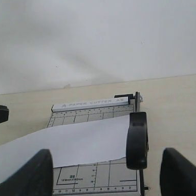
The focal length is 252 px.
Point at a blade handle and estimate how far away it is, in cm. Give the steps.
Position in the image: (138, 140)
Edges: (126, 140), (147, 140)
Apparent span = 147 - 126 = 21 px
Real span ≈ 1.9 cm
Depth = focal length * real span / apparent span = 252 * 1.9 / 21 = 22.8 cm
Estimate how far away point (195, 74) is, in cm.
62.8
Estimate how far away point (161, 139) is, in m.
0.464
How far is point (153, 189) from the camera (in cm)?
38.1
